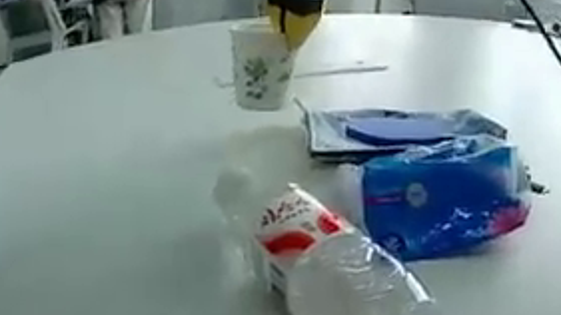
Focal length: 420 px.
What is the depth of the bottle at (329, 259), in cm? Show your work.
Physical span: about 5.4 cm
Edges: (283, 300), (360, 233)
Span in pixels = sqrt((360 - 283)^2 + (300 - 233)^2) = 102 px
Depth = focal length * physical span / span in pixels = 420 * 5.4 / 102 = 22.2 cm
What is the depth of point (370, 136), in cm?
42.7
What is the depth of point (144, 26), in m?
2.33
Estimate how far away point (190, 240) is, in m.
0.30
